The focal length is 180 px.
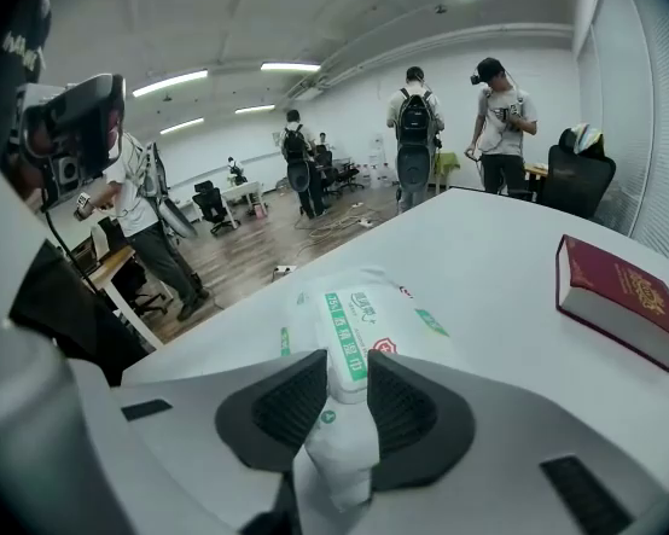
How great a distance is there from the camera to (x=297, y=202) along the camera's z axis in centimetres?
419.2

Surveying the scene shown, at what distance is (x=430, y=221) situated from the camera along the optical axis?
14.63 inches

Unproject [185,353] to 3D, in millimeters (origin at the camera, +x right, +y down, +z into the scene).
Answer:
(-202, 116, 198)

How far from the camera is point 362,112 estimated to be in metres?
3.603

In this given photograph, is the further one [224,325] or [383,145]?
[383,145]

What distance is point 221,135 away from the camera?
15.478ft

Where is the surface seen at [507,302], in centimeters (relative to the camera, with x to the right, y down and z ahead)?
(21.1, 4.5, 16.8)

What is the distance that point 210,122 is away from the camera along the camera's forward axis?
14.116ft

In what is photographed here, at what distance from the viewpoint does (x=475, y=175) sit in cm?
261.8

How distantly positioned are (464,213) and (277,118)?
777.7 centimetres

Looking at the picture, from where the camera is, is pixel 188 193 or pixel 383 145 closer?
pixel 383 145

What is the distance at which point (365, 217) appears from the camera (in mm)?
2654

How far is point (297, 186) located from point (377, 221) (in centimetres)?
128.7

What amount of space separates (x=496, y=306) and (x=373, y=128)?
4.886 metres

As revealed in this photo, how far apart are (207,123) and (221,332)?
7.333 m

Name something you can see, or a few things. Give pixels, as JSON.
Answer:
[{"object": "lid", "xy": [345, 329]}]

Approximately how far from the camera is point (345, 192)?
165.38 inches

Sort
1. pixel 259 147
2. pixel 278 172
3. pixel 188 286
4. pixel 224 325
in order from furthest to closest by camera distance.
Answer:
pixel 278 172 > pixel 259 147 > pixel 188 286 > pixel 224 325
